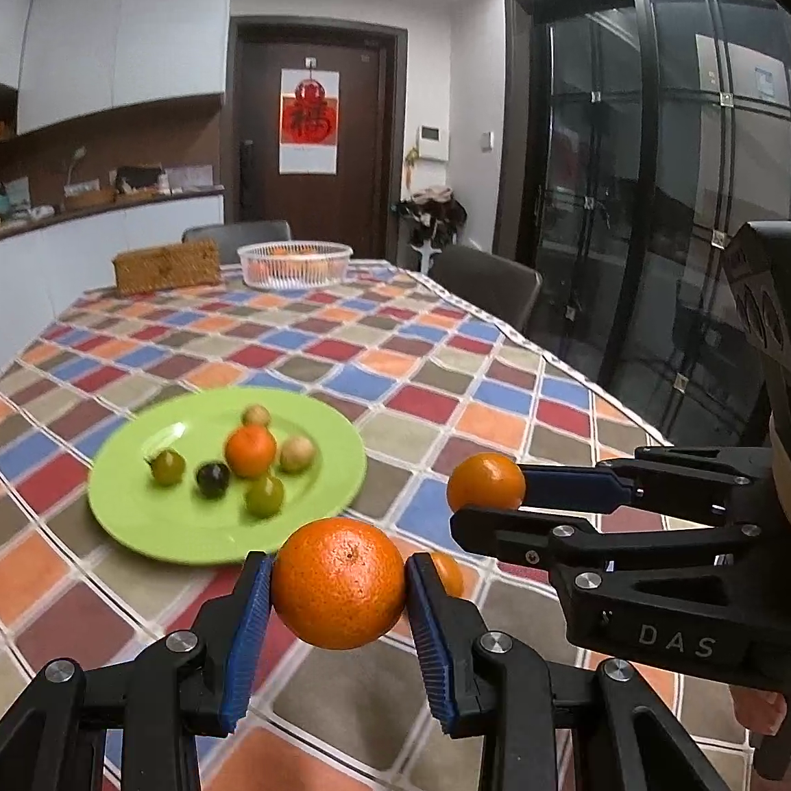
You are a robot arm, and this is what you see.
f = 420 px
The white basket appears at a camera distance of 0.823m.
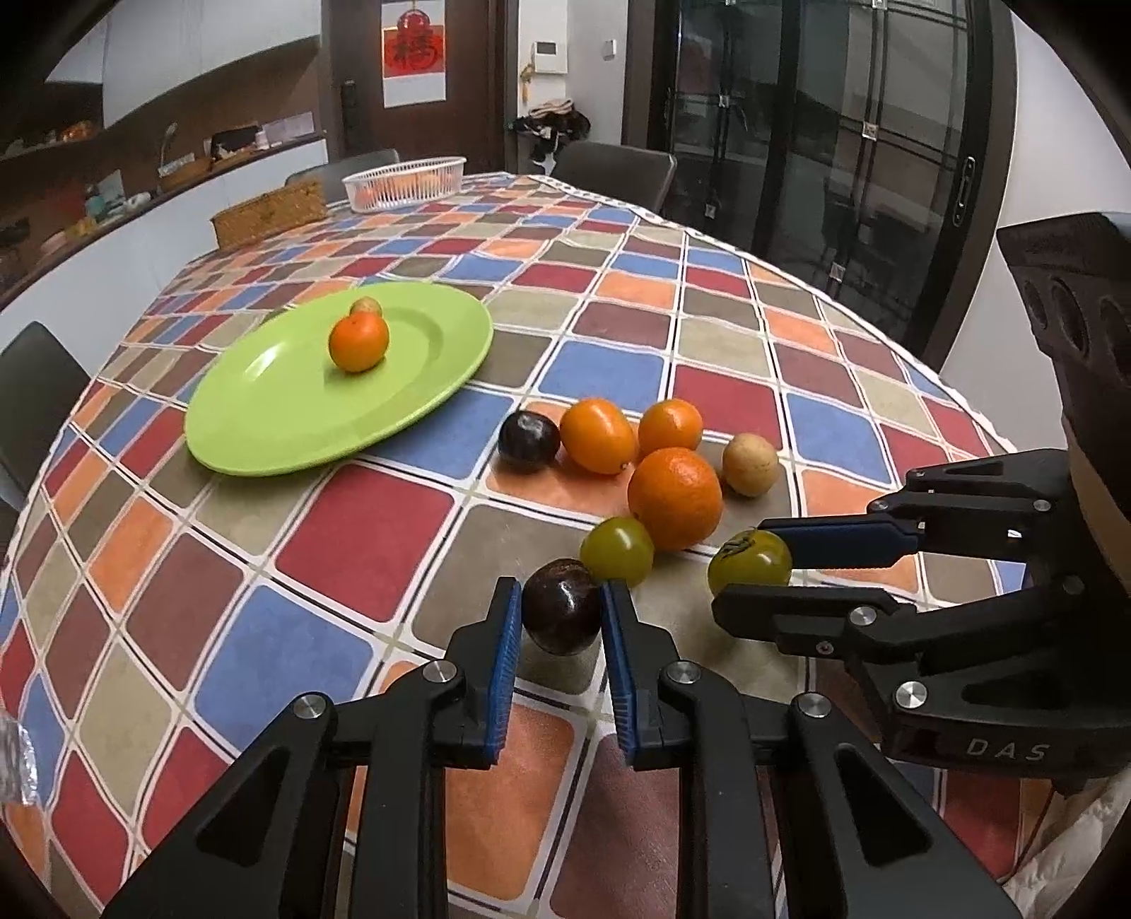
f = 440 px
The small tan fruit seen at 751,467 appears at a camera distance of 0.181m.
